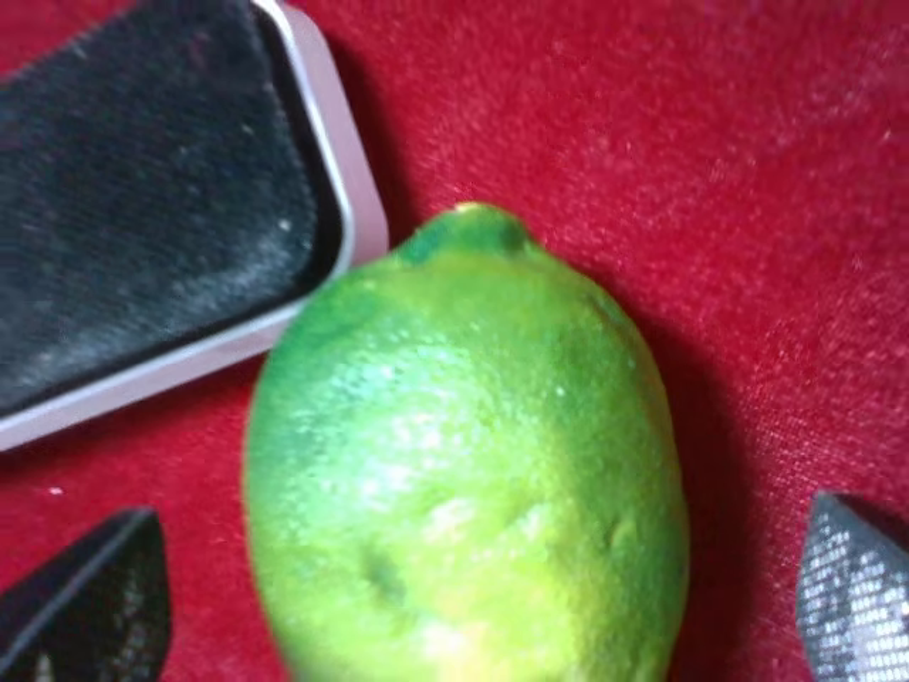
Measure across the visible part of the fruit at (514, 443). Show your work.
Real size ≈ 5.7 cm
Edges: (247, 443), (672, 443)
Size in pixels = 672 - 247 = 425 px
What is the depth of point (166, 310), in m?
0.142
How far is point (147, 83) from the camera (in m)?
0.141
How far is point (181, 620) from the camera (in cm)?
18.1
